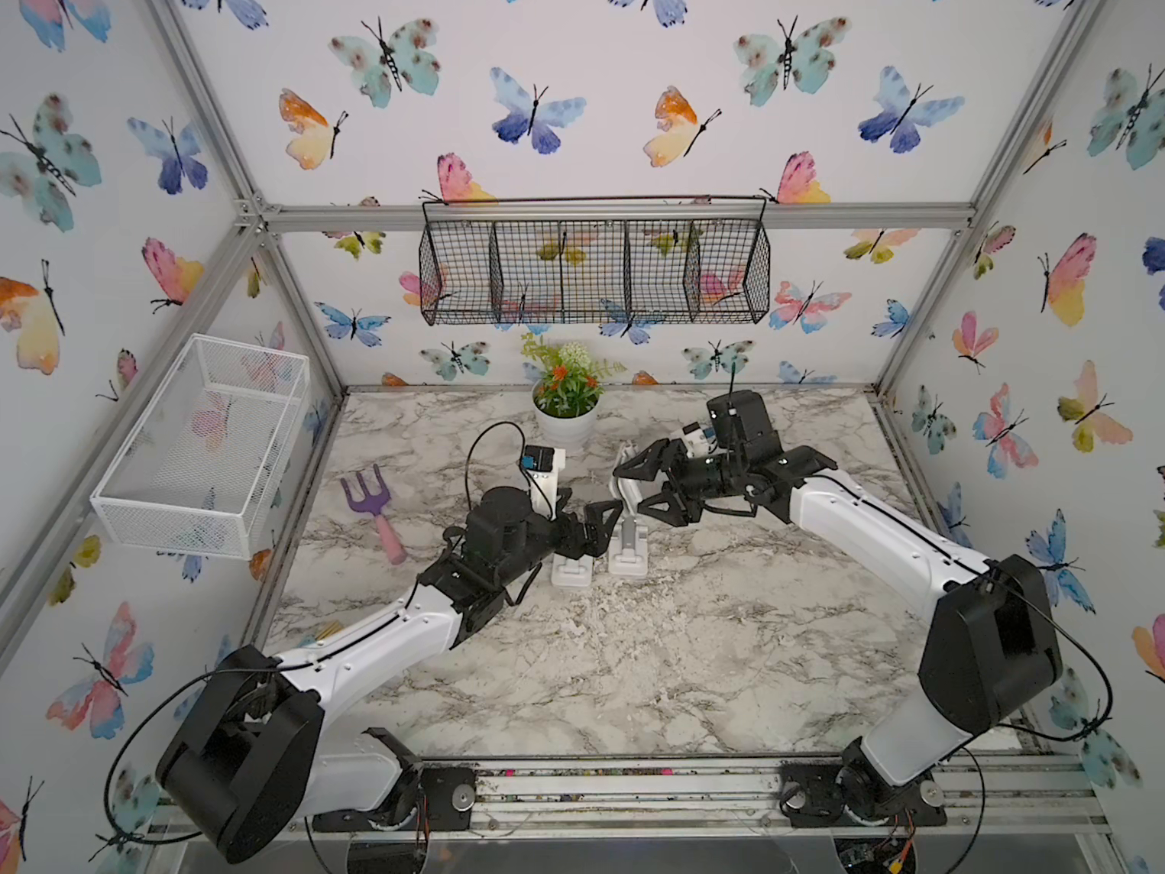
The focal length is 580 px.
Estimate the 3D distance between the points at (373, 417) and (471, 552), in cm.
65.3
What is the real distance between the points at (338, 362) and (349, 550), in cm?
43.5
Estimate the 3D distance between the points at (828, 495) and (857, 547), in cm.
5.7
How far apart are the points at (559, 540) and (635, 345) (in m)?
0.59
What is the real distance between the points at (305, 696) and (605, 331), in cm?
88.3
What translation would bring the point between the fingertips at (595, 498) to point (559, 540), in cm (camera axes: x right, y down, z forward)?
-4.7, 4.5, -8.6
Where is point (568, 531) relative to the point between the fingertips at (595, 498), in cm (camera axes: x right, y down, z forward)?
-3.5, 3.1, -9.8
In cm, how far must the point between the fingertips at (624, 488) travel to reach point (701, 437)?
13.1
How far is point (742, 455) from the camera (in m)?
0.67
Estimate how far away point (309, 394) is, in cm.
81.0
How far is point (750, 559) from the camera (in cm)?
98.5
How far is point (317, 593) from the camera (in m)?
0.94
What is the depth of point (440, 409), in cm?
120.7
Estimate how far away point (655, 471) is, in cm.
74.9
